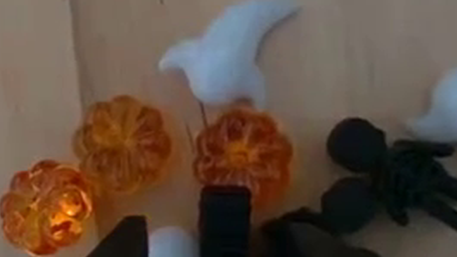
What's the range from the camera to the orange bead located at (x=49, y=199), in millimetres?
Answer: approx. 133 millimetres
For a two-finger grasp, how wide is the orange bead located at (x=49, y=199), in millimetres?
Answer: approx. 21 millimetres
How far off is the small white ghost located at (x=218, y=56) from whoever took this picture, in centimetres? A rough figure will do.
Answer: approx. 13 centimetres
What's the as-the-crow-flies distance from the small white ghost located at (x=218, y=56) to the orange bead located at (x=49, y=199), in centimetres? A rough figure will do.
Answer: approx. 5 centimetres
